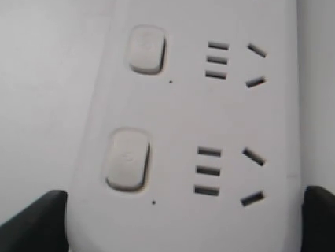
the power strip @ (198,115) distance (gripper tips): 37 millimeters
